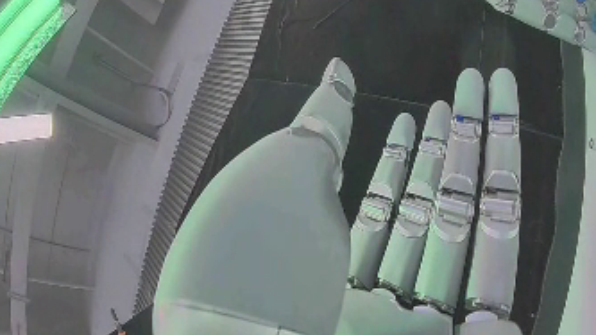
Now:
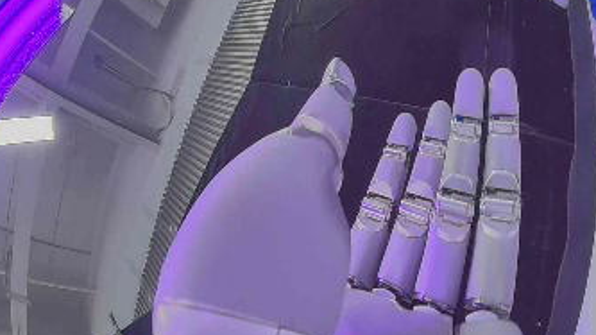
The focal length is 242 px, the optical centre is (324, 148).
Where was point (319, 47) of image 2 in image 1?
[317, 43]
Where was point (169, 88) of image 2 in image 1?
[166, 84]
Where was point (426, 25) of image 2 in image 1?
[423, 22]
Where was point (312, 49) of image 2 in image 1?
[310, 45]
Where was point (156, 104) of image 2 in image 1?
[154, 101]
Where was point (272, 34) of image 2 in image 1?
[270, 31]
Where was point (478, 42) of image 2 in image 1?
[475, 41]
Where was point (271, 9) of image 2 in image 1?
[268, 5]
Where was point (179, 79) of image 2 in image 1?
[177, 75]
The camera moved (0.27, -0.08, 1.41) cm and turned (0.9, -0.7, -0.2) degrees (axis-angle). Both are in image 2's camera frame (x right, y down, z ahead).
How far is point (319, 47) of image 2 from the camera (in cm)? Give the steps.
Match in image 1: (317, 43)
Lens distortion: too large to triangulate
Estimated depth ~ 100.9 cm
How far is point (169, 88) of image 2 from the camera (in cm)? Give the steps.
Match in image 1: (166, 84)
Lens distortion: too large to triangulate
Estimated depth ~ 160.1 cm
